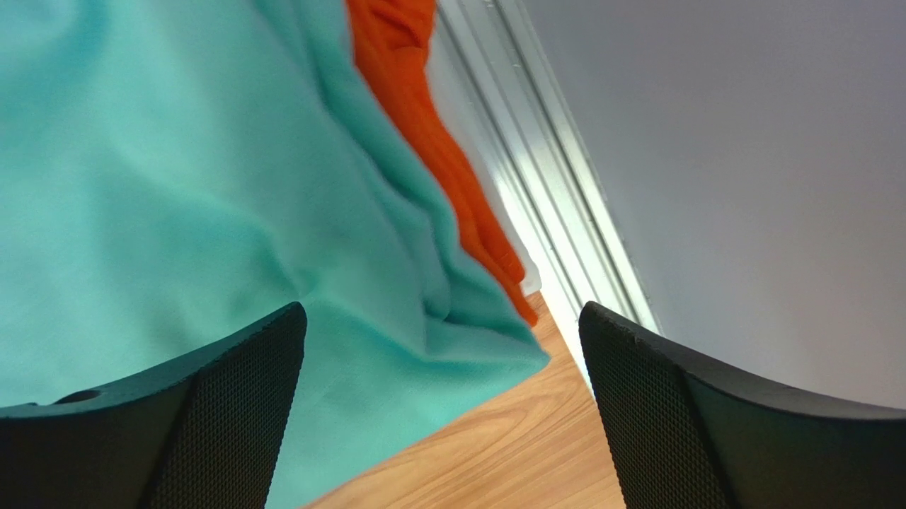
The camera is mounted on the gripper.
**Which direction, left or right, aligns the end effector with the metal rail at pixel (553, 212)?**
right

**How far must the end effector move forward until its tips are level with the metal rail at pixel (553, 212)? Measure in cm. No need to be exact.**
approx. 9 cm

